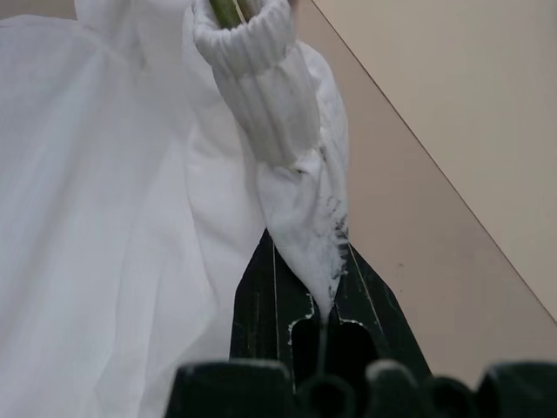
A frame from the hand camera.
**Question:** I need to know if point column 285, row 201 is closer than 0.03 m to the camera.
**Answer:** No.

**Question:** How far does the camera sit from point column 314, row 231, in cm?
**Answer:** About 6.8 cm from the camera.

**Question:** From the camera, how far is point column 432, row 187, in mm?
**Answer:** I'd say 259 mm.

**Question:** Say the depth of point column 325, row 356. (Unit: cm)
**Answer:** It's 6.2 cm away.

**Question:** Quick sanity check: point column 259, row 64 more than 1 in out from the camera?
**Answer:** Yes.

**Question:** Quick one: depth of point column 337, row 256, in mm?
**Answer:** Close to 67 mm.

